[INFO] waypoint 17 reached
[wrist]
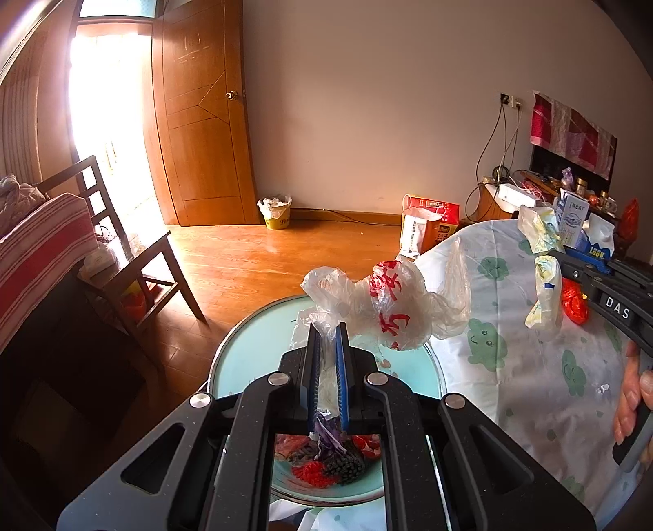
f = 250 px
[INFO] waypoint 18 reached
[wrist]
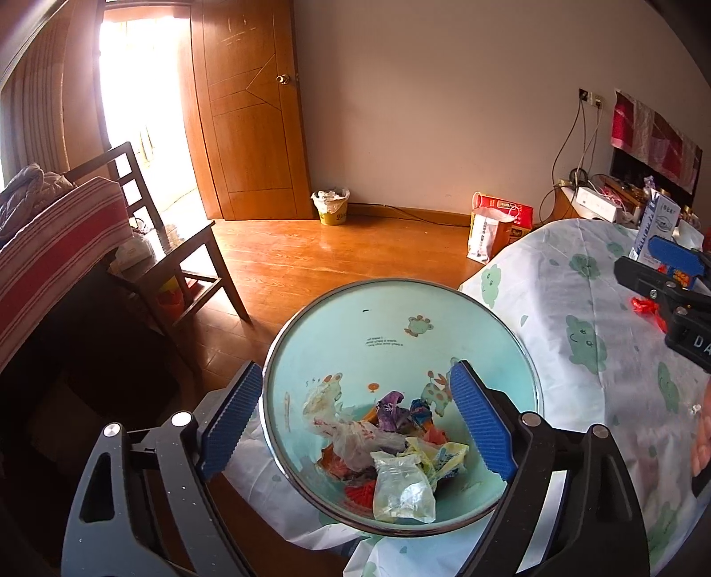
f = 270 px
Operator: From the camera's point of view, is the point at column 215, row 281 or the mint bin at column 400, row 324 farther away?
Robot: the point at column 215, row 281
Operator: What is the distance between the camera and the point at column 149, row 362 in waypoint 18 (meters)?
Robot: 0.76 m
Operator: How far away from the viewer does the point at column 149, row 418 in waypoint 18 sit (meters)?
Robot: 0.69 m
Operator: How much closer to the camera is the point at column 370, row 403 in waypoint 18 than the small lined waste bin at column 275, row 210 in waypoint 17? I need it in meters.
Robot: 1.26 m
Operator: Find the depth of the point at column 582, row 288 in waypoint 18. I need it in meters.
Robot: 0.22 m
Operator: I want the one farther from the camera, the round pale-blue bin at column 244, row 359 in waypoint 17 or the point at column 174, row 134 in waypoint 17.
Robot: the point at column 174, row 134 in waypoint 17
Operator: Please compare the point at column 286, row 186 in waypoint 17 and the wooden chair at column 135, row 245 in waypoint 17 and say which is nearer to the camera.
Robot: the wooden chair at column 135, row 245 in waypoint 17
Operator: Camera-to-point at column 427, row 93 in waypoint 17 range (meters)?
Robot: 1.18 m
